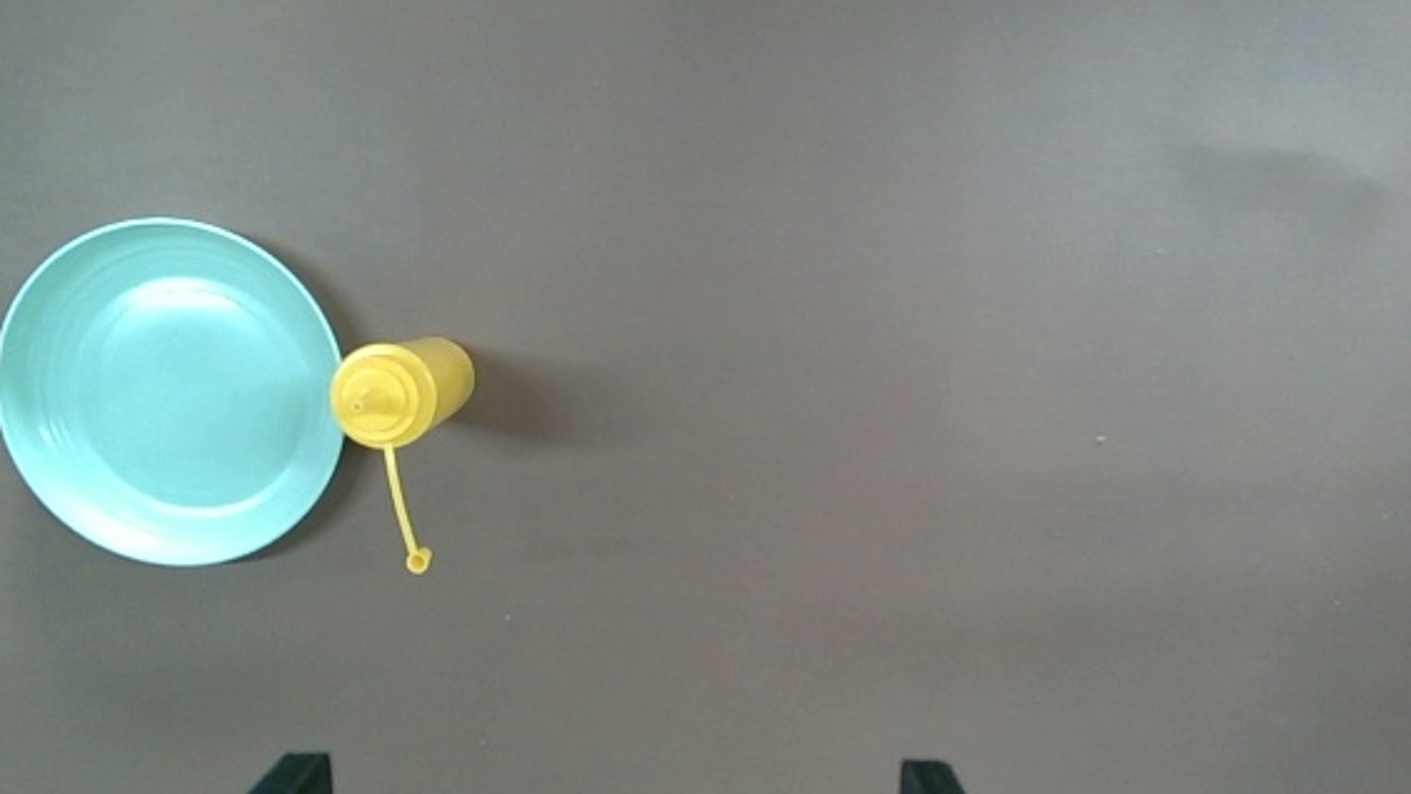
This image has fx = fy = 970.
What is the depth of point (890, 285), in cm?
57.5
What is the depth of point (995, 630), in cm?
60.7
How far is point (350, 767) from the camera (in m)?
0.608
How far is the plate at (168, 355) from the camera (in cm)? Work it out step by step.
Actual size ≈ 19.9 cm
Edge pixels: (162, 218), (172, 565)
Size in the image = √((172 − 162)² + (565 − 218)²) = 347 px
Distance from the camera = focal length × actual size / size in the image = 970 × 19.9 / 347 = 55.6 cm
